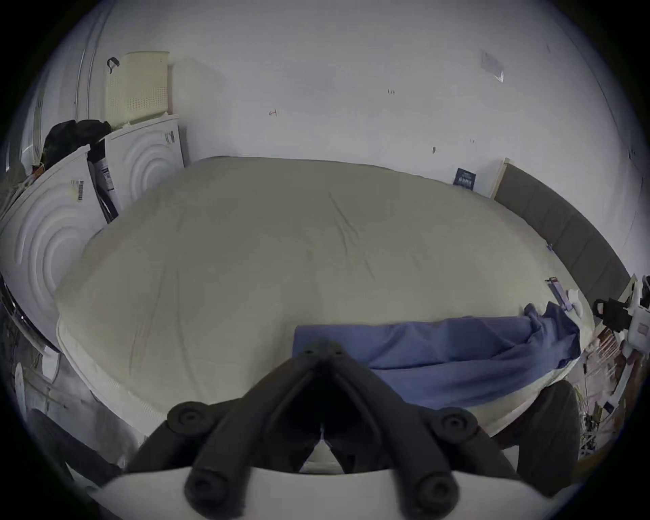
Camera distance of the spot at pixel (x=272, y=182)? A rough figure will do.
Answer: About 63 cm from the camera.
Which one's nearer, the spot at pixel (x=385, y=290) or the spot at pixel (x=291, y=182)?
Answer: The spot at pixel (x=385, y=290) sits closer.
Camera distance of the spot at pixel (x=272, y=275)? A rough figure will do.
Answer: Approximately 31 cm.
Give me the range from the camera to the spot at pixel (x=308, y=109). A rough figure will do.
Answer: The depth is 84 cm.
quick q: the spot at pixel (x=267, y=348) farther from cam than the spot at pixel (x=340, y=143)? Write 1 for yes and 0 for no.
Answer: 0
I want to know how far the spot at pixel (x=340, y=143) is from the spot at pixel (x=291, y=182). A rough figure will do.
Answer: Around 55 cm, point to point.
